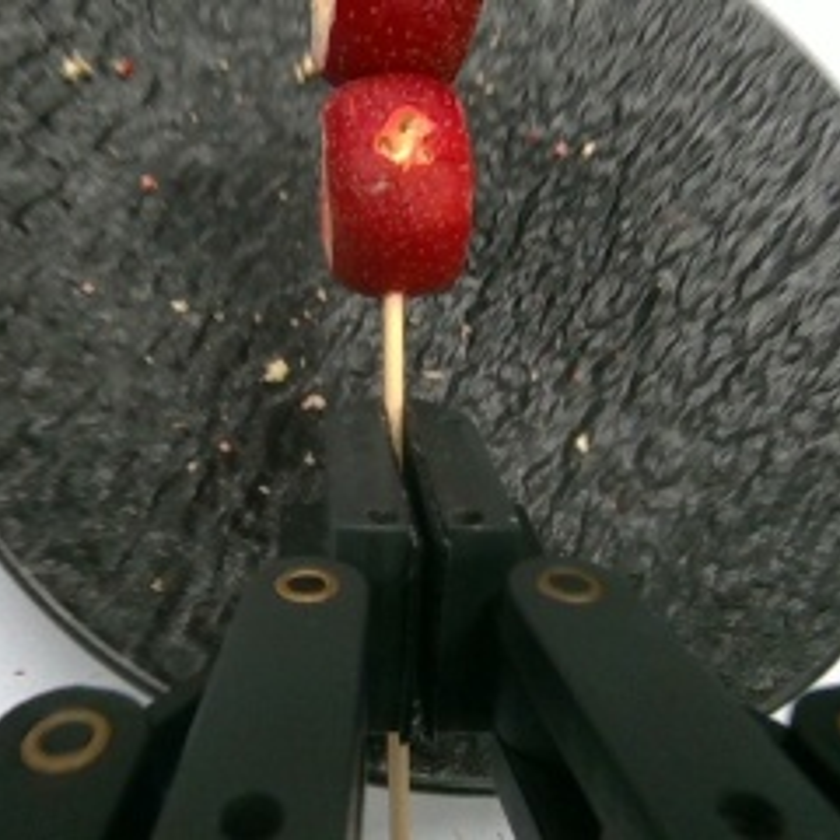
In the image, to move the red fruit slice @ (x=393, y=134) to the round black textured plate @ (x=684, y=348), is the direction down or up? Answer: down
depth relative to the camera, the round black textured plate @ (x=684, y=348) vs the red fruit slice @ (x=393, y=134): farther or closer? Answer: farther
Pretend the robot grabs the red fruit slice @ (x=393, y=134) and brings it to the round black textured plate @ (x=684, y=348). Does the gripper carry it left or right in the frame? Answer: right
